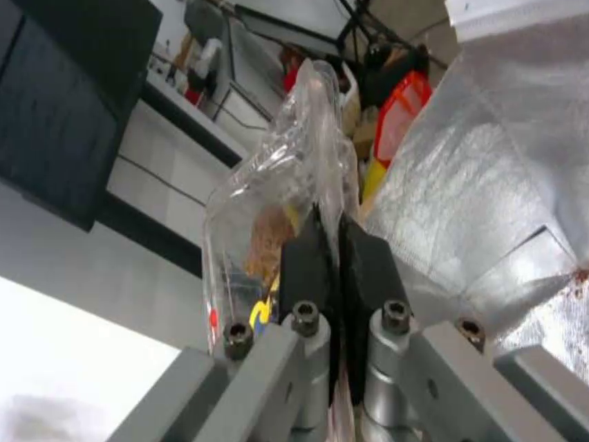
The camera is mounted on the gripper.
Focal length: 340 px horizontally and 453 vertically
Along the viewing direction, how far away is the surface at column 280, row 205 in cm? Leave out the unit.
16.2
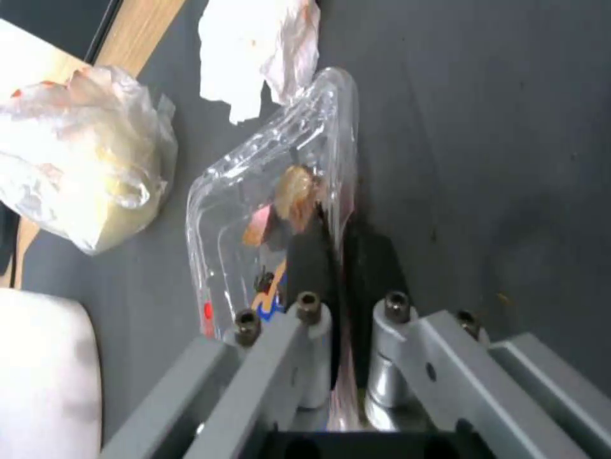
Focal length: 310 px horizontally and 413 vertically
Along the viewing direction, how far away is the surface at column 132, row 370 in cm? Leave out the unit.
23.9
